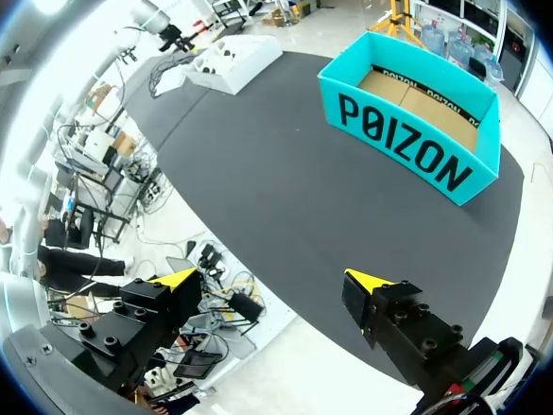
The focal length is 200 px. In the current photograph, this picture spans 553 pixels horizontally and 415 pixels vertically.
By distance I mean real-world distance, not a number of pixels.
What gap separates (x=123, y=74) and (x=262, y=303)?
4644 mm

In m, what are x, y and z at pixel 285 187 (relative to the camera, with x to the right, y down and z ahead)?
(0.022, -0.047, 0.470)

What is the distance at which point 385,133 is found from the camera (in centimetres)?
35.1

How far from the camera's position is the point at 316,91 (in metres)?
0.53

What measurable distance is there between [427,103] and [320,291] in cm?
57.8

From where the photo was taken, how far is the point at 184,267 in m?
1.16

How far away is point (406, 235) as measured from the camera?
0.35 metres

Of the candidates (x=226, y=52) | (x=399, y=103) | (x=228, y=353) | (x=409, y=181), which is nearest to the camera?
(x=409, y=181)

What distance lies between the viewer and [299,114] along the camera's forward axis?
0.52m

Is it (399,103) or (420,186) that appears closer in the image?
(420,186)

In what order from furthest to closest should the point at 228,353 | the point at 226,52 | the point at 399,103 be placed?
the point at 228,353 → the point at 226,52 → the point at 399,103

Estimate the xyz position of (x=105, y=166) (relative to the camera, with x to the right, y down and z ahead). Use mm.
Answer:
(-1887, -435, 1577)

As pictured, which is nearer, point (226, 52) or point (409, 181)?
point (409, 181)

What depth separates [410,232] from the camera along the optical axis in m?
0.35

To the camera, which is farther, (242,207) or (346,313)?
(242,207)

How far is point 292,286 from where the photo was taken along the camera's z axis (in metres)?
0.40

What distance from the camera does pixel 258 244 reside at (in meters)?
0.45

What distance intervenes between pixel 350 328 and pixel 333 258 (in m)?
0.16

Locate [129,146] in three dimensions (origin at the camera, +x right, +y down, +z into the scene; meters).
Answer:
(-2.034, -0.842, 2.143)

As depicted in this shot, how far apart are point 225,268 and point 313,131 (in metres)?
0.97

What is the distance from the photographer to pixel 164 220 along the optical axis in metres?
1.63

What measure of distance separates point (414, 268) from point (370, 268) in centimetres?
10.0

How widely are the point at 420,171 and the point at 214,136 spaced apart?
23.74 inches
